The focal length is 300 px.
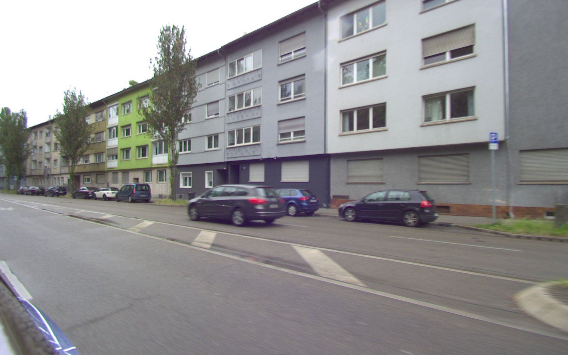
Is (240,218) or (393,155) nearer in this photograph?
(240,218)

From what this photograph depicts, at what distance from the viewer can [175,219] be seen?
38.1 ft

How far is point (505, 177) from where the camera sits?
43.6 feet

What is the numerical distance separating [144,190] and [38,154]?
155 feet

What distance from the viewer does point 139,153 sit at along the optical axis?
36.2 meters

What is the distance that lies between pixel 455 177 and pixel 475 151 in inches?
57.9

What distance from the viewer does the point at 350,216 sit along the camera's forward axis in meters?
13.0

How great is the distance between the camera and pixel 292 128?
20960 mm

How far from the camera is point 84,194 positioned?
33913 millimetres

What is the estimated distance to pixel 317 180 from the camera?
777 inches

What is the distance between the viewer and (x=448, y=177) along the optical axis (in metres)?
14.9

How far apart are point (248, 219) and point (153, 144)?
2762 centimetres

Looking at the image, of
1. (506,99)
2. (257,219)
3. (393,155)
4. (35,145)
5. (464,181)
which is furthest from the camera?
(35,145)

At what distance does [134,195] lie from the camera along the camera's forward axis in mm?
26879

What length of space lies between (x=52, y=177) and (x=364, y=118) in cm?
5792

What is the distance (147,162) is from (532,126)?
1318 inches

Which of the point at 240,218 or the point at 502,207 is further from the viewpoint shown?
the point at 502,207

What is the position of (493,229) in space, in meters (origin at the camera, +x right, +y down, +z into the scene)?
(7.30, 1.75, 10.05)

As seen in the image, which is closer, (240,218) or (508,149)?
(240,218)

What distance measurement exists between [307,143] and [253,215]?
11141mm

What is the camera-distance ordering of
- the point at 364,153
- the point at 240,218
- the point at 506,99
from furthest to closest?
1. the point at 364,153
2. the point at 506,99
3. the point at 240,218

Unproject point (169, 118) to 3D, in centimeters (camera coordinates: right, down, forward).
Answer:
(-891, -457, 2378)

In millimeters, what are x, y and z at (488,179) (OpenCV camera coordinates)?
(9679, 146, 13699)
